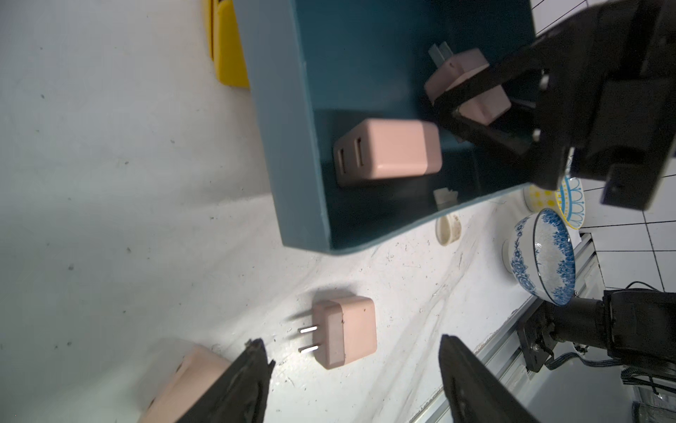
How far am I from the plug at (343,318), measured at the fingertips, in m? 0.09 m
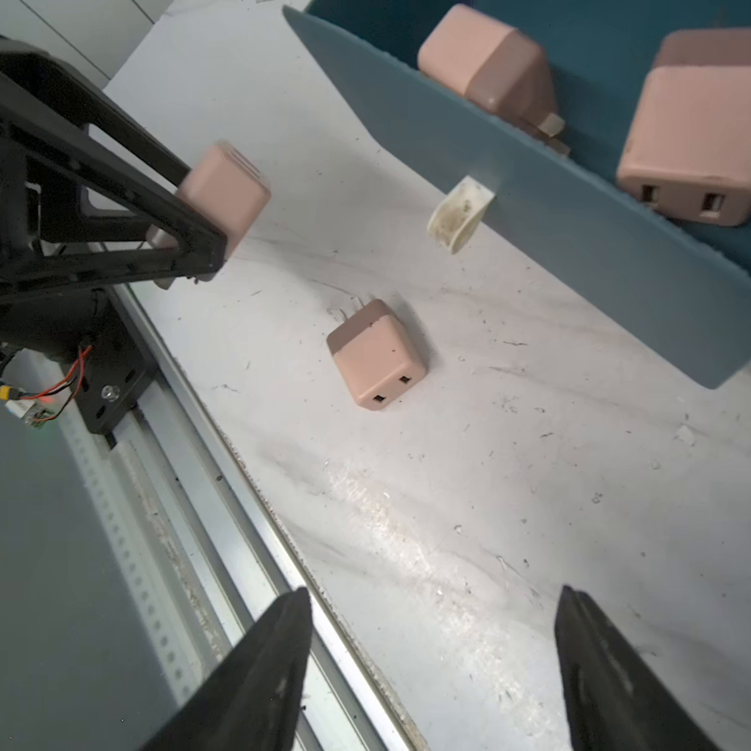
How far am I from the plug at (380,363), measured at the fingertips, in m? 0.15 m
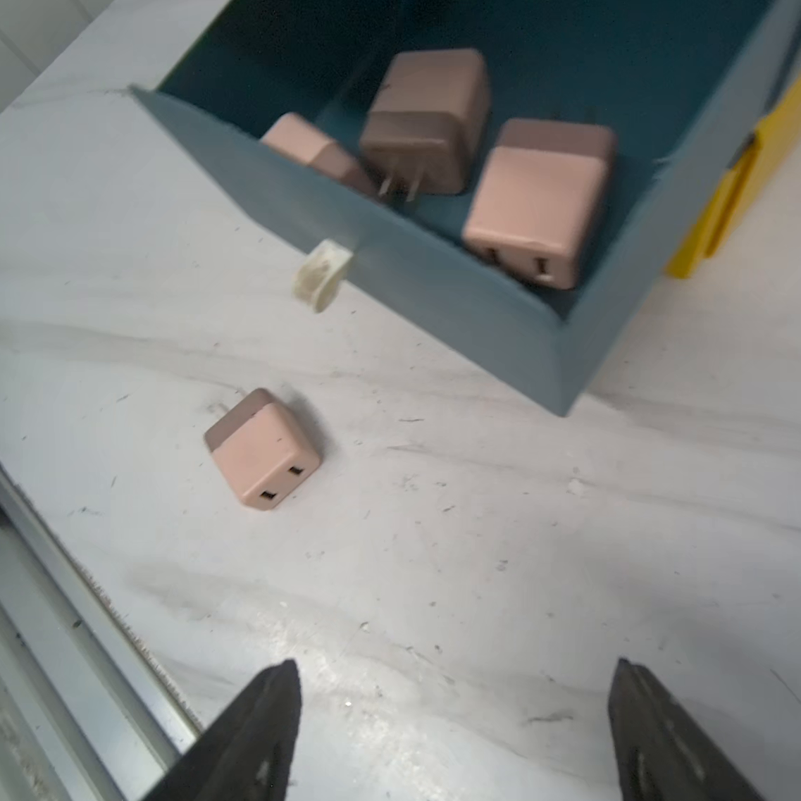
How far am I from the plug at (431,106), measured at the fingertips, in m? 0.18 m
